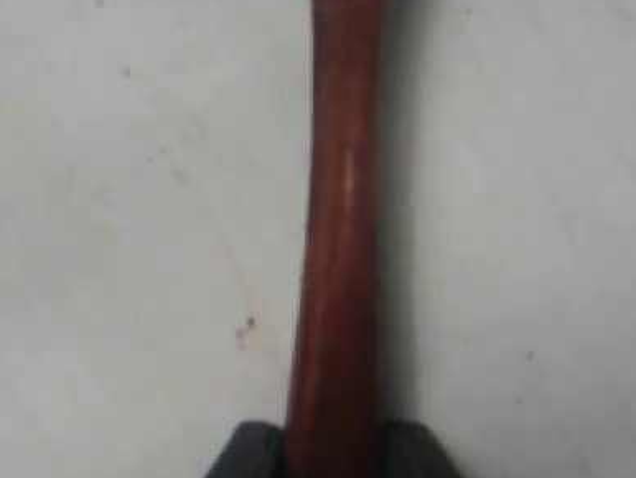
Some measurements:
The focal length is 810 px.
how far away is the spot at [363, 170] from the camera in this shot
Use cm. approx. 9.8 centimeters
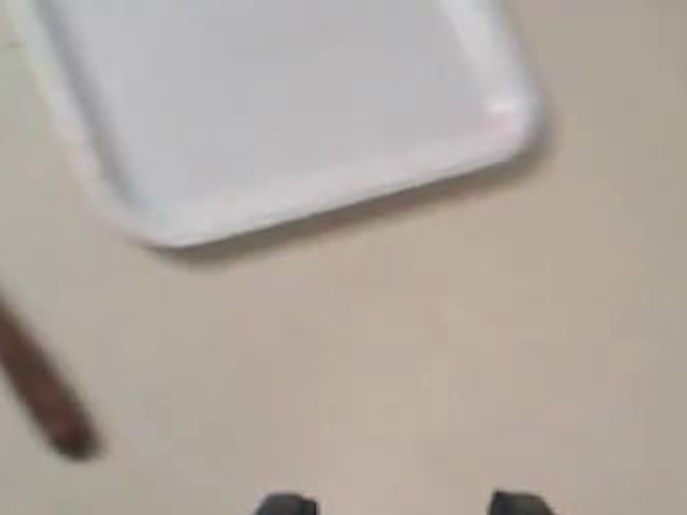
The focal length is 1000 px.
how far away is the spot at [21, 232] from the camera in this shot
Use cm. approx. 39.2 centimeters
